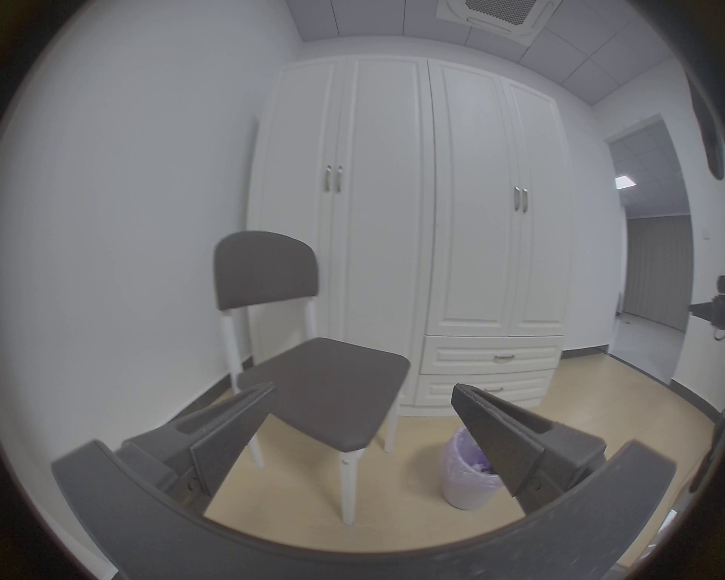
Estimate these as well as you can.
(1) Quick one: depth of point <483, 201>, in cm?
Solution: 67.4 centimeters.
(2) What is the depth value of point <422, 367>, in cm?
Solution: 79.7 centimeters.
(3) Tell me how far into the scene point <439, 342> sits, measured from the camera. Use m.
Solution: 0.773 meters.
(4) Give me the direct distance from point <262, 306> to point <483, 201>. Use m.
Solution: 1.044 meters.
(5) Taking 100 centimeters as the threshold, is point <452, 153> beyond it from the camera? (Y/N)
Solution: N.
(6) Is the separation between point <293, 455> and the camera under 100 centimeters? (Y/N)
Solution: Y.
